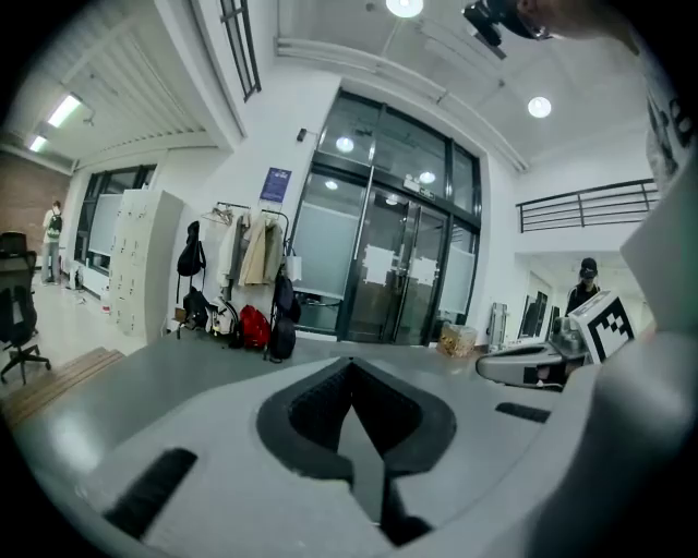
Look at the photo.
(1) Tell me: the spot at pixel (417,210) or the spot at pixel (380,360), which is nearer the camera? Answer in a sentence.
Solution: Checking the spot at pixel (417,210) against the spot at pixel (380,360), the one with less depth is the spot at pixel (380,360).
